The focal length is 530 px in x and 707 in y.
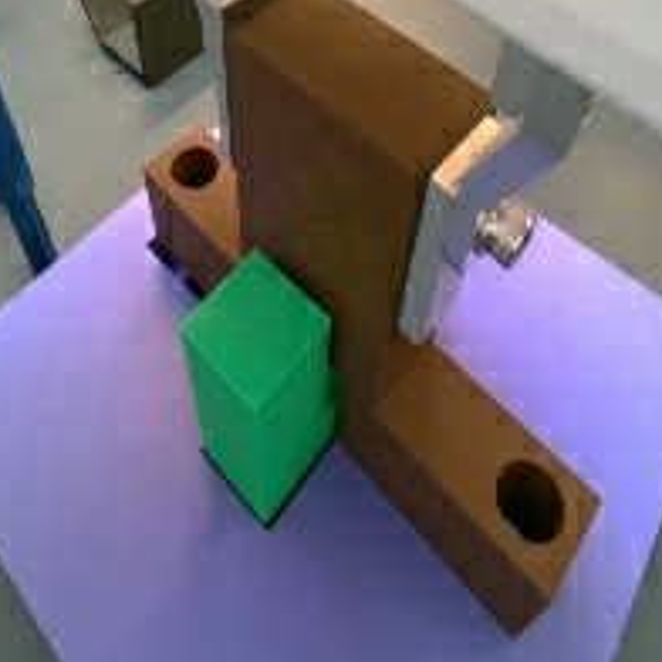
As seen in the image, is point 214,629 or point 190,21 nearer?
point 214,629

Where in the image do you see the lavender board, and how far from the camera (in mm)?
(113, 528), 171 mm

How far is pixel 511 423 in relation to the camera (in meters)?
0.175

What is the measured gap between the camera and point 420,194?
4.66 inches

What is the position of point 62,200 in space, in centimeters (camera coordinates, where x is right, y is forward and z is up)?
(-16.7, 31.6, 6.1)

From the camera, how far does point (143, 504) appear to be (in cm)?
17.6

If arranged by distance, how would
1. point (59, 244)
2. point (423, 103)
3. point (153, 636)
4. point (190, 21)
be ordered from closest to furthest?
point (423, 103), point (153, 636), point (59, 244), point (190, 21)

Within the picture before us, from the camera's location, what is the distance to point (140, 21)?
0.341m

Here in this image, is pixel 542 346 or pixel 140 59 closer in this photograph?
pixel 542 346

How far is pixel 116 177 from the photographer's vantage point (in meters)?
0.328

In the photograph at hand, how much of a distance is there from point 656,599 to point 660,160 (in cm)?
22.9

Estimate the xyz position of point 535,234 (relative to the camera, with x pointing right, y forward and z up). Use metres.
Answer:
(0.093, 0.245, 0.033)

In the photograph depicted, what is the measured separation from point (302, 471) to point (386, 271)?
0.228 feet

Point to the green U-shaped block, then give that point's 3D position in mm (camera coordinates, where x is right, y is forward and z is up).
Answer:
[258,376], at (-19, 139, -9)

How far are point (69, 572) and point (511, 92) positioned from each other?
0.161 metres

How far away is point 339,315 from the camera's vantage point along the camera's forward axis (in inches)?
6.31

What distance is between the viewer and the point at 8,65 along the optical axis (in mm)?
378

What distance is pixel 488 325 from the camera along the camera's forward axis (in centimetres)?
22.0

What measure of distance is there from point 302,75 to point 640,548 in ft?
0.516
